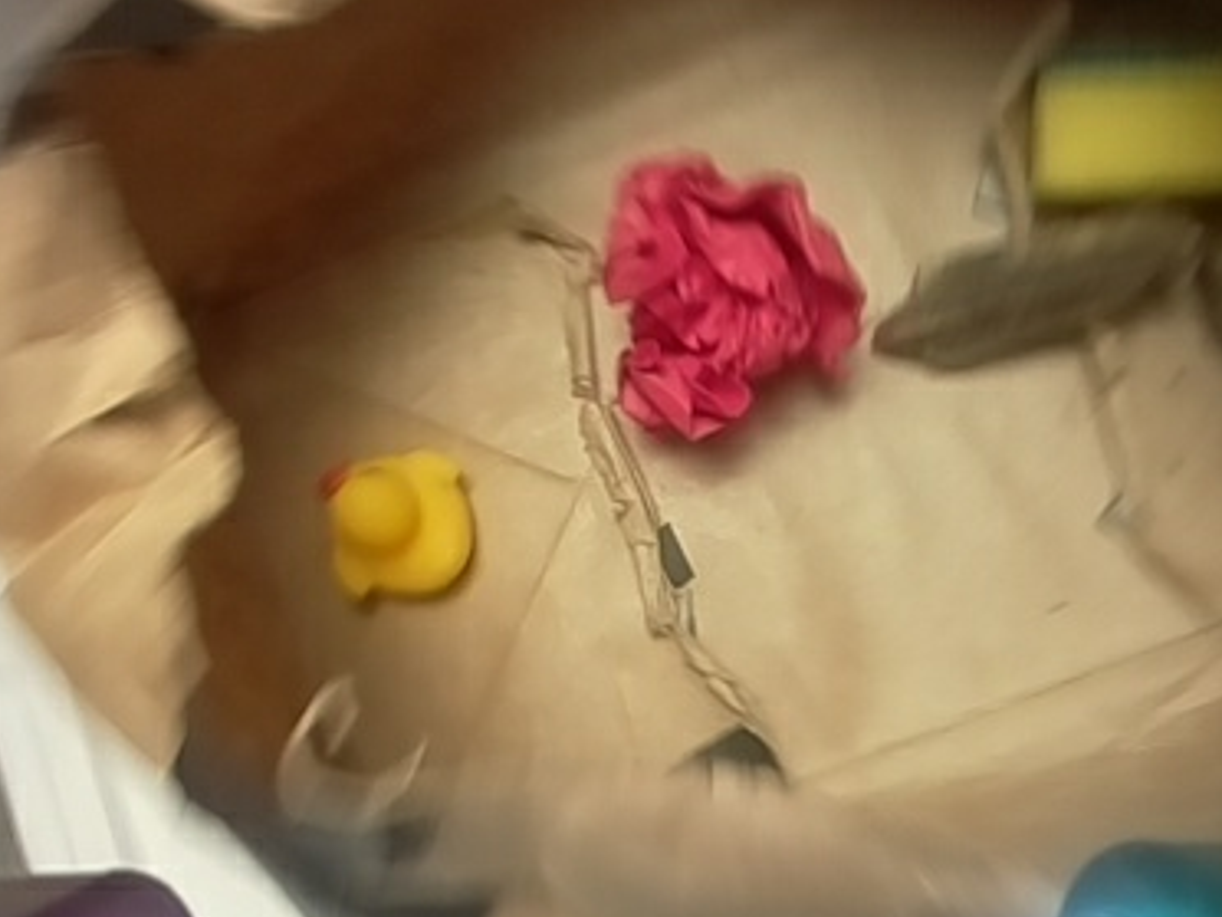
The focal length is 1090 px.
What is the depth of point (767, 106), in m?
0.258
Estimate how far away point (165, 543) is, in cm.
14.2
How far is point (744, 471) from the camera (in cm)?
24.9
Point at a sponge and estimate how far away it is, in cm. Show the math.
Location: (1194, 119)
Opposite edges: (1192, 45), (1199, 199)
Size in pixels = sqrt((1199 - 1192)^2 + (199 - 45)^2) = 154 px
Physical size ≈ 3.1 cm
Depth = focal length * physical size / size in pixels = 1090 * 3.1 / 154 = 21.9 cm
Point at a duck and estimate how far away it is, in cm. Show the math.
Location: (399, 507)
Opposite edges: (333, 538), (472, 516)
Size in pixels = sqrt((472 - 333)^2 + (538 - 516)^2) = 141 px
Physical size ≈ 3.2 cm
Depth = focal length * physical size / size in pixels = 1090 * 3.2 / 141 = 24.7 cm
